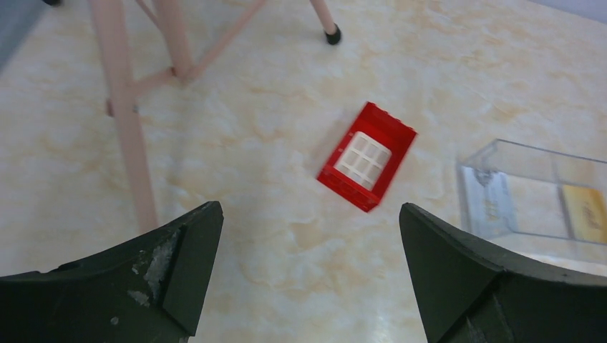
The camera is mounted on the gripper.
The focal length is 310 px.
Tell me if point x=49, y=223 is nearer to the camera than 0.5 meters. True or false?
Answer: True
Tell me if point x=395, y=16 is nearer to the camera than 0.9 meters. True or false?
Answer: True
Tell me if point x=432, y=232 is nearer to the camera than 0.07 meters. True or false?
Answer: False
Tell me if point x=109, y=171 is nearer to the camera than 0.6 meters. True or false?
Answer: True
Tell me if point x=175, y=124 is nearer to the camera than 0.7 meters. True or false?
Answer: True
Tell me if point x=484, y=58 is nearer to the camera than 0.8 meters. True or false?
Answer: True
